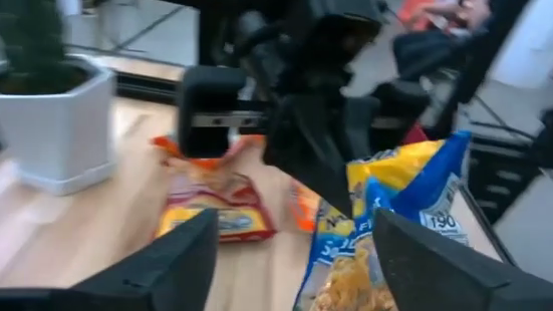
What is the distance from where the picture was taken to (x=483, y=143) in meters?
0.692

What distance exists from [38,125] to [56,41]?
9.4 centimetres

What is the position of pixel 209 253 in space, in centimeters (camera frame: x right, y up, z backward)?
(-1.9, -2.8, -9.2)

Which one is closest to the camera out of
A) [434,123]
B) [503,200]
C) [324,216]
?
[324,216]

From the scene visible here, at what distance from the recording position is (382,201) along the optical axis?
0.150 meters

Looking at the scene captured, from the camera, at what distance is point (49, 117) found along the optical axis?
1.126 ft

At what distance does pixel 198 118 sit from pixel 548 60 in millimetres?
4704

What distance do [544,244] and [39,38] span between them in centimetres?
222.0

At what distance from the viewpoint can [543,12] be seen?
3428 mm

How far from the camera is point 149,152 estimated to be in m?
0.503

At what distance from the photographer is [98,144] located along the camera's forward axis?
41.1 centimetres

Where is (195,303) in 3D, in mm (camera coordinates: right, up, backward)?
(-21, -38, -81)

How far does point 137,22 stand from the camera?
135.36 inches

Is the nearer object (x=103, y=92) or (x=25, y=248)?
(x=25, y=248)

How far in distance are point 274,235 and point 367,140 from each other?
0.786ft

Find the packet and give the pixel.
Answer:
(348,277)

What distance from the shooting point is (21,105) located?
327 mm

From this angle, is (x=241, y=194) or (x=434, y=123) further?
(x=434, y=123)
